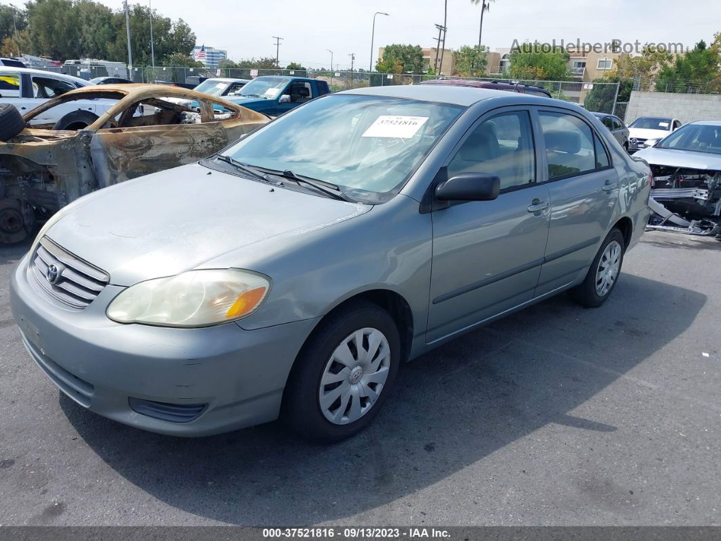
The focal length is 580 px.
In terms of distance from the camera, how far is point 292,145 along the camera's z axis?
374 cm

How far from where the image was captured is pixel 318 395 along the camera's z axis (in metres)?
2.70

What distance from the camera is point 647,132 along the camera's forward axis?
17437 mm

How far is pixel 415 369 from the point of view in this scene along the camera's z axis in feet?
12.5

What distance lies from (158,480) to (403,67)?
73543 millimetres

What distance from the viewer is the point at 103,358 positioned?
2344mm

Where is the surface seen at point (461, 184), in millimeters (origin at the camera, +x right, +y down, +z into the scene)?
(527, -447, 3008)

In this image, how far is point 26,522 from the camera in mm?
2311

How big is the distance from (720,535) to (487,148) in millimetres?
2319

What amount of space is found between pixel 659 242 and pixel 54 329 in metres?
7.76

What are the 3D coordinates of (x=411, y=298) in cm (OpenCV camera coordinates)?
(27, 15, 304)

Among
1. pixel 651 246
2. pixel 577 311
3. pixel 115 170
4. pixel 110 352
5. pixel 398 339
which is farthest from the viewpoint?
pixel 651 246

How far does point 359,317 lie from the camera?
2.75 metres

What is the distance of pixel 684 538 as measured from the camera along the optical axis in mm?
2467

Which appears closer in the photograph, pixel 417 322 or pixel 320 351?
pixel 320 351

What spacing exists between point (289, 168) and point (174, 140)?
376 cm

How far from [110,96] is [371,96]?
4557 mm

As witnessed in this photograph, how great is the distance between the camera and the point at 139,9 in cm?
5791

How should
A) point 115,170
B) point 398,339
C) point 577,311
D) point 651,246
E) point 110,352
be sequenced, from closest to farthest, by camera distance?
point 110,352 < point 398,339 < point 577,311 < point 115,170 < point 651,246

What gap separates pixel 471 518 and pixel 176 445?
1458mm

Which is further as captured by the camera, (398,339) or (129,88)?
(129,88)

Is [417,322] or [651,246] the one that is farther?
[651,246]

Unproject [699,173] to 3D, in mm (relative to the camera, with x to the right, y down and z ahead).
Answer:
(4520, -1287, 7680)
